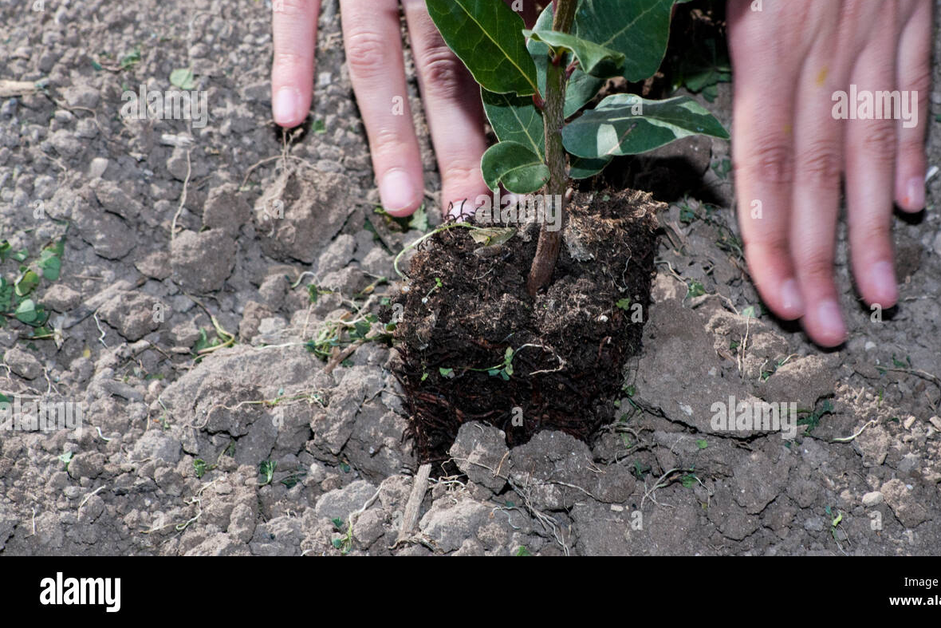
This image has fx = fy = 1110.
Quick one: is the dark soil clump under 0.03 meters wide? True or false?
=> False
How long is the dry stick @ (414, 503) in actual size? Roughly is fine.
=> Around 0.03 meters
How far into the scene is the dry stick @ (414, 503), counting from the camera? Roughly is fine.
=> Around 0.37 meters
